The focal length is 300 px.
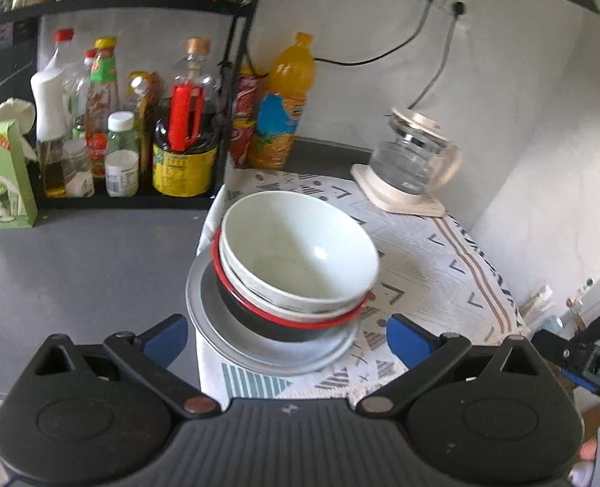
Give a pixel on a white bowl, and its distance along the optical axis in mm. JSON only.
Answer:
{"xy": [298, 245], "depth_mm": 359}

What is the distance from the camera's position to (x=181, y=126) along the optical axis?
37.2 centimetres

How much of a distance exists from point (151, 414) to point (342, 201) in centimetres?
59.0

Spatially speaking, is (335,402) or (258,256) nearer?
(335,402)

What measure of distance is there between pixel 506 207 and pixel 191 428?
1.390 m

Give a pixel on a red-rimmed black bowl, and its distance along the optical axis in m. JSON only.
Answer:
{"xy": [290, 326], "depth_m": 0.252}

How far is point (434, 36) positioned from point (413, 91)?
0.163 metres

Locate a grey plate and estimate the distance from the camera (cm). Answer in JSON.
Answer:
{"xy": [210, 310], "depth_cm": 29.9}

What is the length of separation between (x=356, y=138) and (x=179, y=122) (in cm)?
49.0

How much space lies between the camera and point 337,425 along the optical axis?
5.4 centimetres

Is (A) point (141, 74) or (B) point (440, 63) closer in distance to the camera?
(A) point (141, 74)

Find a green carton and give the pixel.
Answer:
(1, 175)

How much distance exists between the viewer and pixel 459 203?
1.088 m

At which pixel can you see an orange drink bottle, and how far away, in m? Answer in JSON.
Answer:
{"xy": [284, 107], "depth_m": 0.521}

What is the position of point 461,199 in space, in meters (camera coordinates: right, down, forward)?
(0.642, -0.172, 1.072)

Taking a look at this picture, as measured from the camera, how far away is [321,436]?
0.166ft

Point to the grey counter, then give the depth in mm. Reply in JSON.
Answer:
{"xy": [80, 266], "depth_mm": 331}

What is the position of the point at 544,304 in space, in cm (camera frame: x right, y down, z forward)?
(81.4, 19.9, 74.8)

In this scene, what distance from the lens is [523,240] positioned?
39.67 inches

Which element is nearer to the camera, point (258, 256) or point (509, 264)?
point (258, 256)

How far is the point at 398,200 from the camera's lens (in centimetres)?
64.0

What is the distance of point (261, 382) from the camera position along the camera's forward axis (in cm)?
30.6

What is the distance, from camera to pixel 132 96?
368 millimetres
